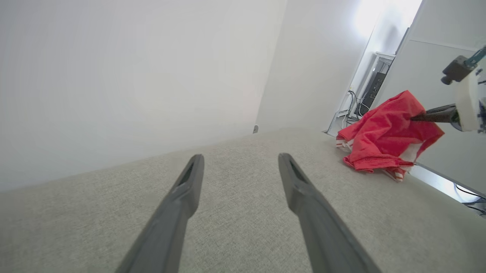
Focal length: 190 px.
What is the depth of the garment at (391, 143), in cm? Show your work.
Real size ≈ 14.3 cm
Edges: (366, 112), (410, 167)
Size in pixels = √((410 − 366)² + (167 − 112)²) = 70 px
Distance from the camera = focal length × real size / size in pixels = 190 × 14.3 / 70 = 38.8 cm
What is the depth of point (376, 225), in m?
0.230
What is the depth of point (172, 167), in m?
0.272
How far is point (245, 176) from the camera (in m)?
0.272
